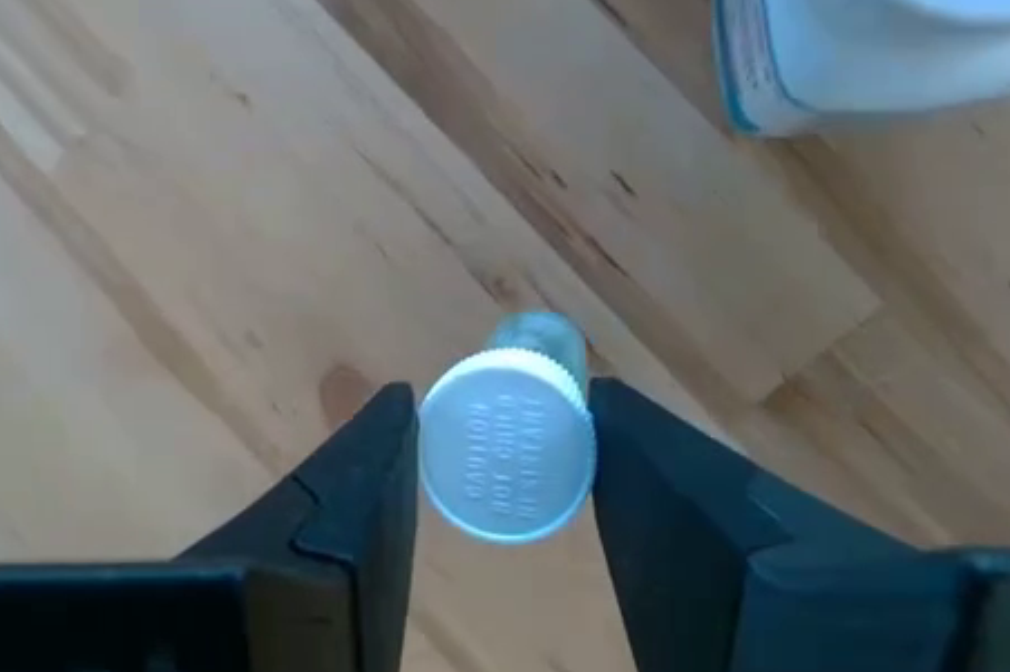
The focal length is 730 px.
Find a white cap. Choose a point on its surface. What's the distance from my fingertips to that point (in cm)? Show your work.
Where the fingertips would meet: at (508, 412), depth: about 10.9 cm
White cap: at (506, 423), depth: about 10.0 cm
Forward = object depth - fingertip depth = 10.0 - 10.9 = -0.9 cm
Right of the fingertips: about -0.1 cm
Down from the fingertips: about 0.0 cm
Distance = sqrt(forward^2 + right^2 + down^2) = sqrt((-0.9)^2 + (-0.1)^2 + 0.0^2) = 0.9 cm
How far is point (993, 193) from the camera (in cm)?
14.9
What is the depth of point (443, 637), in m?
0.190
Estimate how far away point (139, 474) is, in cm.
20.3
